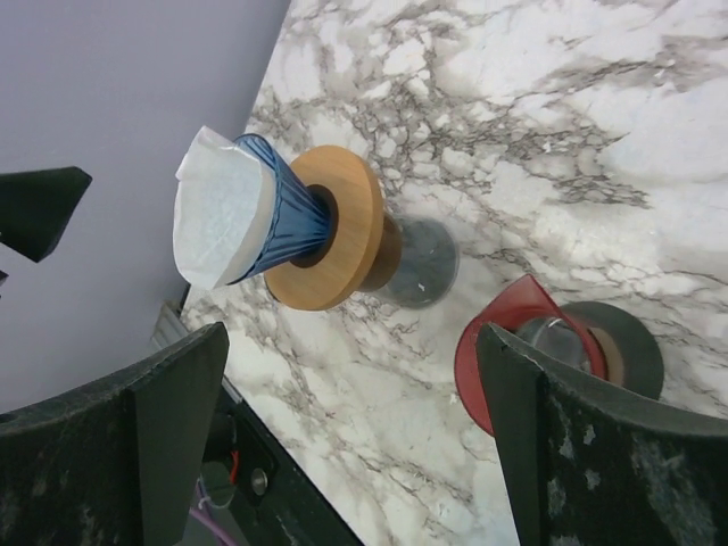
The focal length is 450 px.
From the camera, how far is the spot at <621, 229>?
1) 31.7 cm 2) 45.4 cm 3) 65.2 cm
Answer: 1)
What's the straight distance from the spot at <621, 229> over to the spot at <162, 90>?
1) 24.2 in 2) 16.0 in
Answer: 1)
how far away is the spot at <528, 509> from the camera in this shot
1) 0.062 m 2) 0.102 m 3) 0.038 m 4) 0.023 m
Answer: 2)
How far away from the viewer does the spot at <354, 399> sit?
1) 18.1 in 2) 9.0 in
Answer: 1)
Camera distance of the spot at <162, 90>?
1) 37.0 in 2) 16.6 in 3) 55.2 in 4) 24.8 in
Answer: 4)
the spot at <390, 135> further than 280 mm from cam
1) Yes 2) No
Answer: 1)
